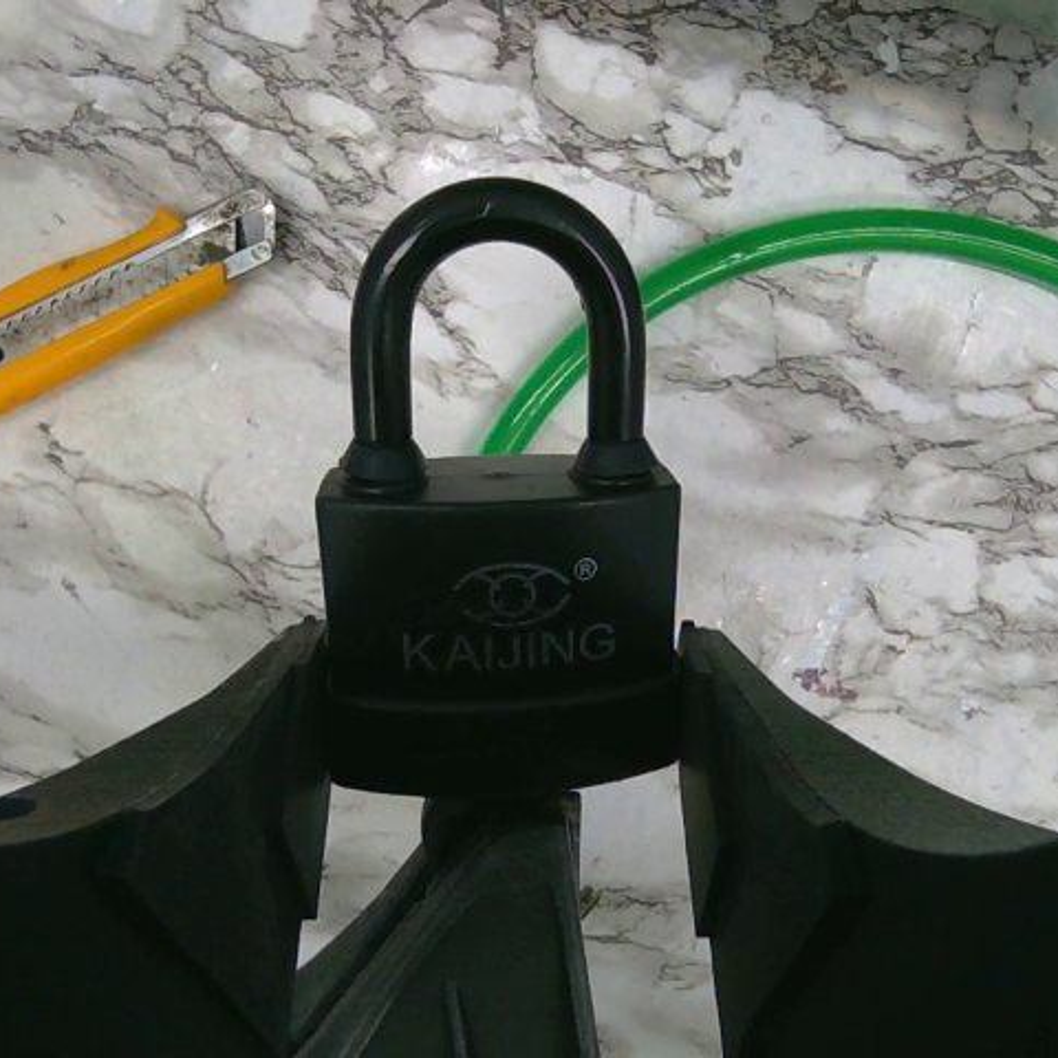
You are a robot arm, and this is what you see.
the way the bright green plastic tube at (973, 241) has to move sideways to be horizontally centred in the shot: left.
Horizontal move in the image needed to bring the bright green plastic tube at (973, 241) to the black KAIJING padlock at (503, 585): left.
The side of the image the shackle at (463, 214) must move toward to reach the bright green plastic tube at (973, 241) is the right.
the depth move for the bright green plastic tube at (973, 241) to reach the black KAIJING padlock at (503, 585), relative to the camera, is closer
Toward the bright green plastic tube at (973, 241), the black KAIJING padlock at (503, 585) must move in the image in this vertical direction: up.
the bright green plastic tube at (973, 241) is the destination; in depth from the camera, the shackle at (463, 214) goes farther
